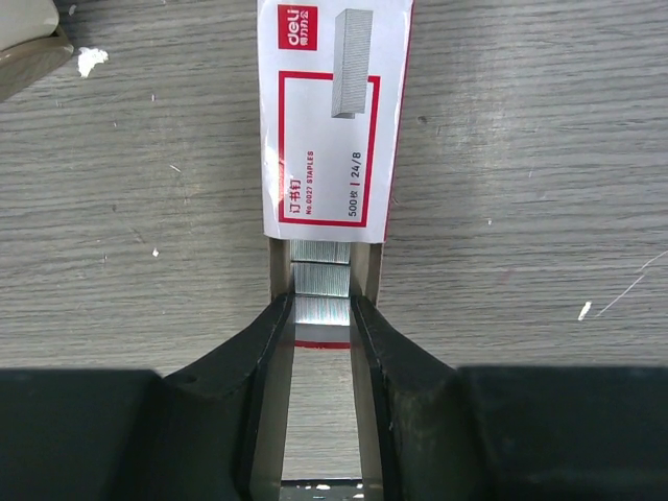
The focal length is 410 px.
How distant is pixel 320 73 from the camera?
107 mm

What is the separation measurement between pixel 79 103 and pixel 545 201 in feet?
0.49

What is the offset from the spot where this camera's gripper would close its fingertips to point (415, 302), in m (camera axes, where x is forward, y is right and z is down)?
(0.003, 0.035, 0.000)

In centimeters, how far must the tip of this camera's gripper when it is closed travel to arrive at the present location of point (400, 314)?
3.0

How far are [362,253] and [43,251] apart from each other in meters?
0.12

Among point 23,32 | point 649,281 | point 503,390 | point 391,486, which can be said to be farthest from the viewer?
point 649,281

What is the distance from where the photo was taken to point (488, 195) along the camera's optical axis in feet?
0.43

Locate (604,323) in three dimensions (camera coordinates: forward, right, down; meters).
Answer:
(0.153, 0.104, 0.026)

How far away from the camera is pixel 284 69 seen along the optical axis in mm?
107

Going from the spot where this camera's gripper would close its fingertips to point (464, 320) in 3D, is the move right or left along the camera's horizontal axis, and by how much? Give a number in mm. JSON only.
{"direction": "right", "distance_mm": 54}

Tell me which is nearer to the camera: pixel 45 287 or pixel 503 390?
pixel 503 390

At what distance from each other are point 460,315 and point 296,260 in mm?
65

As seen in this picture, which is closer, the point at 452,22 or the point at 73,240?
the point at 452,22

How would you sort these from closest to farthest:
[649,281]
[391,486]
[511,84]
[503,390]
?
1. [503,390]
2. [391,486]
3. [511,84]
4. [649,281]

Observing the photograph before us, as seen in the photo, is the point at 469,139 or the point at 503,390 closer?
the point at 503,390

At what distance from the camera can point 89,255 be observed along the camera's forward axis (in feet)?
0.48

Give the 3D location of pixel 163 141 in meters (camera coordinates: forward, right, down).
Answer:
(0.128, -0.052, -0.036)

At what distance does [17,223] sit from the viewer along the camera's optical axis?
0.471 ft

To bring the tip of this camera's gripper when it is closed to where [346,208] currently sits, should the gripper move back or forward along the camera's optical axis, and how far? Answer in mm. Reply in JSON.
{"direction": "back", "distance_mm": 27}

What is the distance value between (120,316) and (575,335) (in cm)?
17.7

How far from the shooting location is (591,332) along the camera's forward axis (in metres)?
0.15

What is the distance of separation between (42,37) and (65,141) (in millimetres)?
36

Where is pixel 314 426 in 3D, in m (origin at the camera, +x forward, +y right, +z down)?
(0.184, -0.006, 0.077)

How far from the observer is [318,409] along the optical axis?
0.18m

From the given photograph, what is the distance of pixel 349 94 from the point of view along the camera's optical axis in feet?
0.36

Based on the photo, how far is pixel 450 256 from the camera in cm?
14.3

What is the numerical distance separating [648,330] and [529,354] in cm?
4.4
